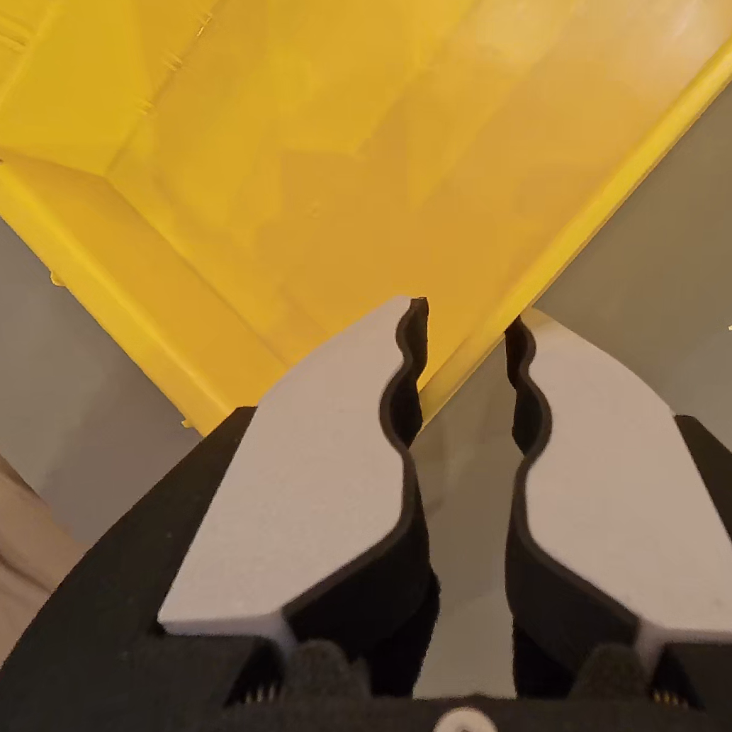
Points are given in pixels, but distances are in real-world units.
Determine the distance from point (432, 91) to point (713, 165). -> That's roughly 104 mm.
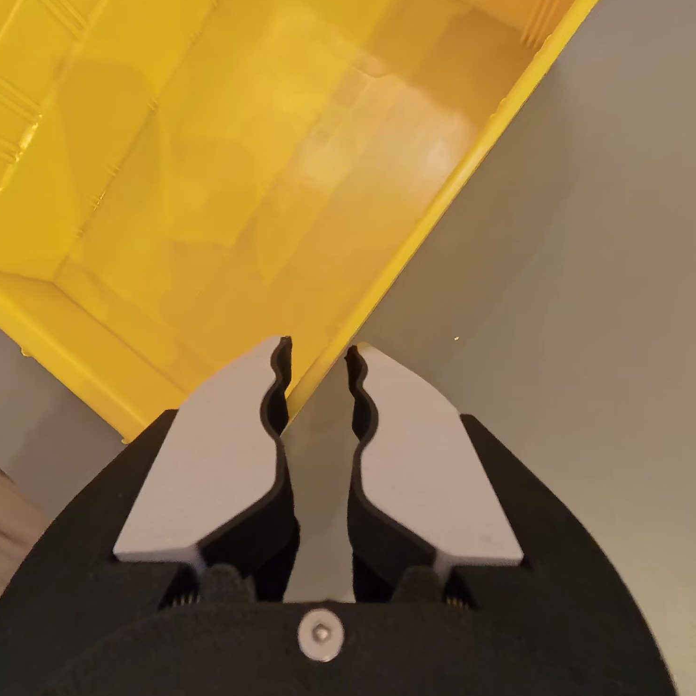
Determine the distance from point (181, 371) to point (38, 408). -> That's roughly 114 mm.
